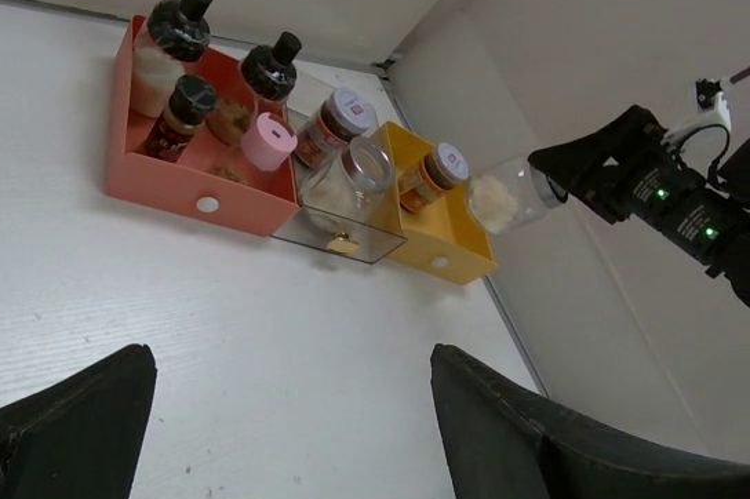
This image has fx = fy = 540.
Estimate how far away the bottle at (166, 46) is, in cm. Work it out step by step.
True size ≈ 6.2 cm
Opposite edges: (138, 32), (196, 63)
Apparent size = √((196 - 138)² + (63 - 32)²) = 66 px
Depth = focal length × true size / apparent size = 540 × 6.2 / 66 = 50.7 cm
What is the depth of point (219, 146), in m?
0.626
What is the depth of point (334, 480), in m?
0.524
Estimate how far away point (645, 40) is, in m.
0.718
